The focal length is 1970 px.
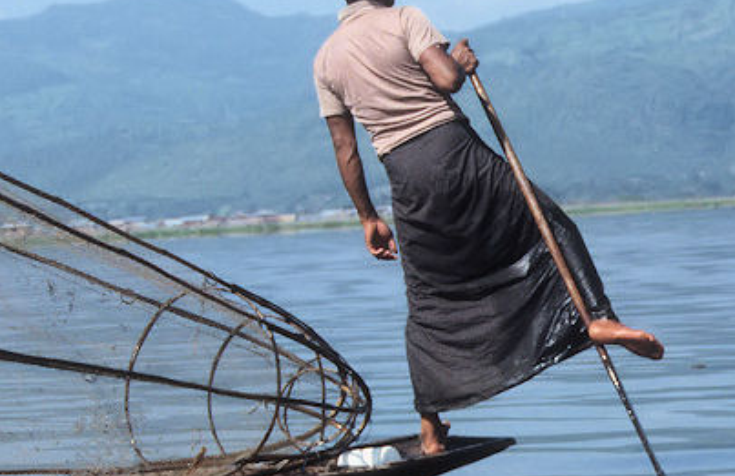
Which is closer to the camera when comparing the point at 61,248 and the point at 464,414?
the point at 61,248

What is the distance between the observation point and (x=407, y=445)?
32.3 ft

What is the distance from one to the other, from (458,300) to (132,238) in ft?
5.02

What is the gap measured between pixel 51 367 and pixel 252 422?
5.37ft

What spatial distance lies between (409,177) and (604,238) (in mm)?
70959

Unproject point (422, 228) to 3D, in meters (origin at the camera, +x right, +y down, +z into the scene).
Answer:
(0.25, -0.04, 8.91)

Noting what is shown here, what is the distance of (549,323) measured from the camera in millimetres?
8878

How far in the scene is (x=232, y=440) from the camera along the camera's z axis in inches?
398

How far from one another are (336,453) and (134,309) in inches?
46.3

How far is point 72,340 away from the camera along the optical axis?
31.0 feet

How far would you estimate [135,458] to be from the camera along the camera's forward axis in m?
9.58

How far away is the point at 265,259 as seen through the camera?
69.7 metres

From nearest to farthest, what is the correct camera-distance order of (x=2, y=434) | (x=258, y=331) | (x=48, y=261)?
(x=48, y=261), (x=258, y=331), (x=2, y=434)

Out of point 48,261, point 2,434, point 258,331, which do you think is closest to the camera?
point 48,261

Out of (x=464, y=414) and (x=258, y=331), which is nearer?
(x=258, y=331)

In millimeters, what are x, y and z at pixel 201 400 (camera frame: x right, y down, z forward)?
(-884, 865, 10542)

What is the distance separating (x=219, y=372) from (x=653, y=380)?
19.8 feet

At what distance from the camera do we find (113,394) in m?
10.2

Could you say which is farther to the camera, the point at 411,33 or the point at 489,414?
the point at 489,414

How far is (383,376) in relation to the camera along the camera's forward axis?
1689 centimetres

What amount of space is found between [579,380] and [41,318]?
310 inches

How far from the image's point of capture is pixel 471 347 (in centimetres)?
898

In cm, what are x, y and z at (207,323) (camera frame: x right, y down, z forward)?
(-76, 41, 941)
